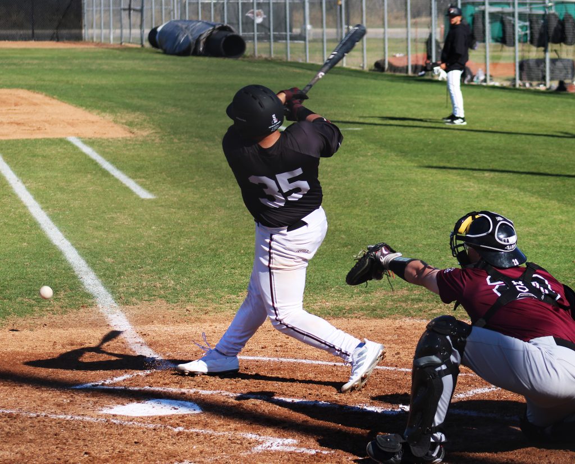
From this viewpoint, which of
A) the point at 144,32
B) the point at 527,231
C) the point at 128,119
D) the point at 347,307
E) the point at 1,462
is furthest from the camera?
the point at 144,32

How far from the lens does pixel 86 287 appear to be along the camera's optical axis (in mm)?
14922

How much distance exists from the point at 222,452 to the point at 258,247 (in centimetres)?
201

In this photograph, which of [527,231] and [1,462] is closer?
[1,462]

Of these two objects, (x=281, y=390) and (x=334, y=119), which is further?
(x=334, y=119)

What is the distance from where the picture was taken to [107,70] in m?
45.6

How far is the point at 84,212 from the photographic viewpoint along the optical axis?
2000cm

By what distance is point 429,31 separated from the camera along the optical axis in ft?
169

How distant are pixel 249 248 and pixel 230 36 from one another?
42.9m

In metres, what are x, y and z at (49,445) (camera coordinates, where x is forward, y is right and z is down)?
(7.99, -1.27, 1.14)

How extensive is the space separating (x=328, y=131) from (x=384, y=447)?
8.10 ft

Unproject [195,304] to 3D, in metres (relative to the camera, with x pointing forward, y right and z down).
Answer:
(14.12, -0.87, 0.69)

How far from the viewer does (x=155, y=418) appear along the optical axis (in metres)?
8.88

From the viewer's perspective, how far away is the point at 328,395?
9.80 metres

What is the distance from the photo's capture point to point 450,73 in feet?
100

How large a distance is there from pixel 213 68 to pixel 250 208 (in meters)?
40.6

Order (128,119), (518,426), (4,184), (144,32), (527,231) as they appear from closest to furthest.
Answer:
(518,426), (527,231), (4,184), (128,119), (144,32)

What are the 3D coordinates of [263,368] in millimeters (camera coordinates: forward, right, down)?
(10937, -178, 994)

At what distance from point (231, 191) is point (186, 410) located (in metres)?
13.2

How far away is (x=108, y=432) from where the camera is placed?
838 centimetres

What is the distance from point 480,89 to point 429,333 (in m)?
36.8

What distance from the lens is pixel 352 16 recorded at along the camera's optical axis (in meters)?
66.2

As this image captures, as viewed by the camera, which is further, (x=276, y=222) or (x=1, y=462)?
(x=276, y=222)
